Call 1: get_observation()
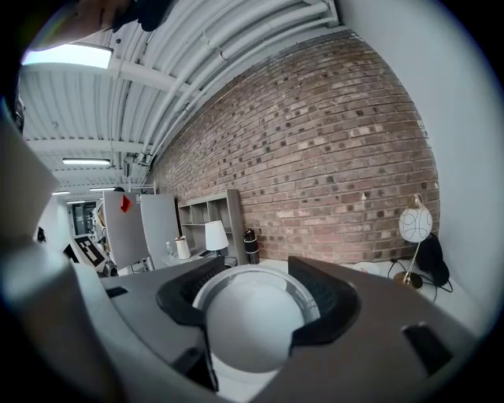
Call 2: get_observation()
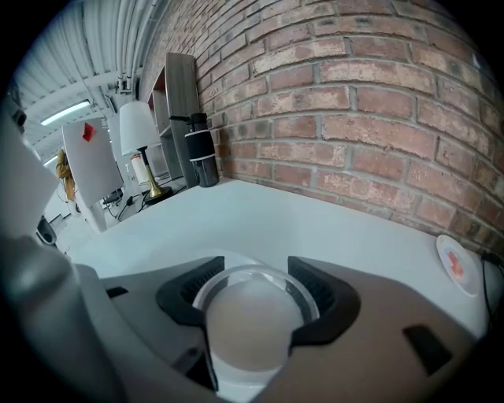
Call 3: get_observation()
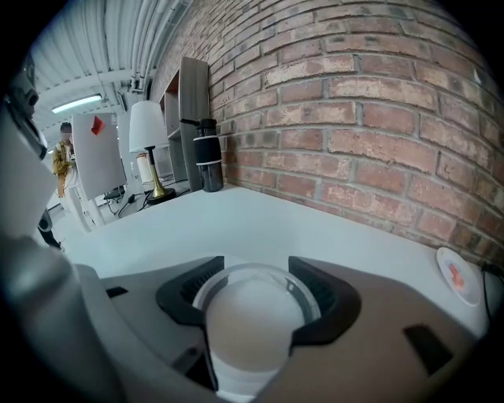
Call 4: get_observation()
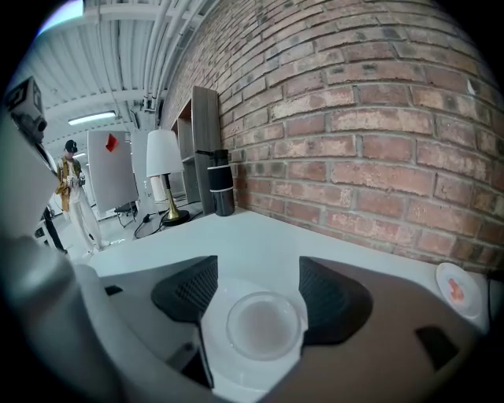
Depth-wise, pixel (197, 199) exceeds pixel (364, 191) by twenty-one inches.
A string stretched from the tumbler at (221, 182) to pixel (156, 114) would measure one hundred forty-three inches.
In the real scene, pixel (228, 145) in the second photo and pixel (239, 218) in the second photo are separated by twelve inches, point to point.
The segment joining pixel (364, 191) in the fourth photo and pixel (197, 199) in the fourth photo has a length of thirty-two inches.
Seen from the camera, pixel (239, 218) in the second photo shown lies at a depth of ten inches.
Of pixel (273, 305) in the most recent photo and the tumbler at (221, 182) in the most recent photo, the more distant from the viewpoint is the tumbler at (221, 182) in the most recent photo.
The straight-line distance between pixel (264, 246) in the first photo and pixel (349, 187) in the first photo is twenty-seven inches.
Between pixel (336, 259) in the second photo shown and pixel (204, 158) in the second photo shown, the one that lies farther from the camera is pixel (204, 158) in the second photo shown.
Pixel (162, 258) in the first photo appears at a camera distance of forty-one inches.
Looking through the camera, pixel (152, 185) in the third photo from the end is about sixteen inches away.
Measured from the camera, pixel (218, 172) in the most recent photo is sixteen inches away.
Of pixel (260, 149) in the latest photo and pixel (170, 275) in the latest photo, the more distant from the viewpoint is pixel (260, 149) in the latest photo.
